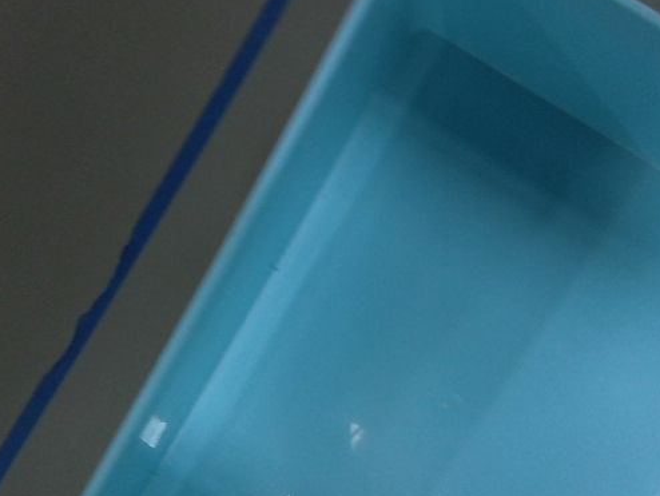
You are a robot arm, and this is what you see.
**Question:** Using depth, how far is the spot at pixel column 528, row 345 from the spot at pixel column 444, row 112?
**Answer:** 12.6 cm.

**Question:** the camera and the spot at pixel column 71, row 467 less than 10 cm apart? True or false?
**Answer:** False.

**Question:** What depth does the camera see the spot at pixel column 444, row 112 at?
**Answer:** 31.8 cm.

